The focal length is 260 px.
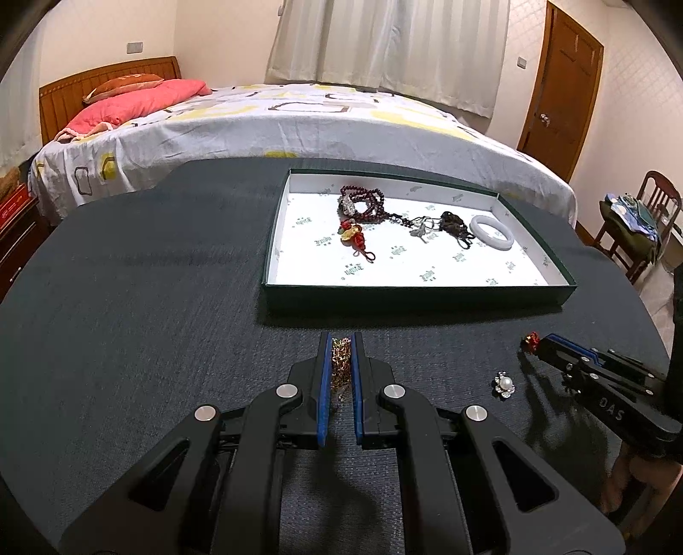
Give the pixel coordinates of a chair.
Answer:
[617,222]

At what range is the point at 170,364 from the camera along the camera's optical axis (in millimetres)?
150

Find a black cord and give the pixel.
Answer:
(455, 224)

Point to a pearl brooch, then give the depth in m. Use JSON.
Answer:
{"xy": [505, 384], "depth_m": 0.159}

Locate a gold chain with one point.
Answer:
(340, 363)

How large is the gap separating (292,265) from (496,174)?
0.554m

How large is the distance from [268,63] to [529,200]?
6.199ft

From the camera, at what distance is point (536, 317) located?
220 mm

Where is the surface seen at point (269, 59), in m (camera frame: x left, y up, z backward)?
(0.529, 1.573, -1.373)

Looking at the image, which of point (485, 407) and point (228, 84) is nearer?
point (485, 407)

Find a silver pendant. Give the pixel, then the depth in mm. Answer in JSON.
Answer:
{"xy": [421, 229], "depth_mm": 297}

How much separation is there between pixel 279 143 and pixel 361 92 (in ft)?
4.217

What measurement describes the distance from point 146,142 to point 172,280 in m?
0.574

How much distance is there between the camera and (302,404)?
0.074m

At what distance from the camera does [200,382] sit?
146 millimetres

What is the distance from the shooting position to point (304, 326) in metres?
0.191

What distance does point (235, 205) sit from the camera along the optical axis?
30.6 cm

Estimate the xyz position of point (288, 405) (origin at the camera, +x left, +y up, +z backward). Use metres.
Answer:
(0.016, -0.039, -0.071)

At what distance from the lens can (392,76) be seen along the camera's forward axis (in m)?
1.413

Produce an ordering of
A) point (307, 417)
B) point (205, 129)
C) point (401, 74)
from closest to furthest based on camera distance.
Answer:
point (307, 417), point (205, 129), point (401, 74)

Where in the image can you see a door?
(559,86)

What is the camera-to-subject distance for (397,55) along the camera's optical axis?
129.5 cm

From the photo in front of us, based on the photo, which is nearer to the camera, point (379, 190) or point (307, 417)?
point (307, 417)
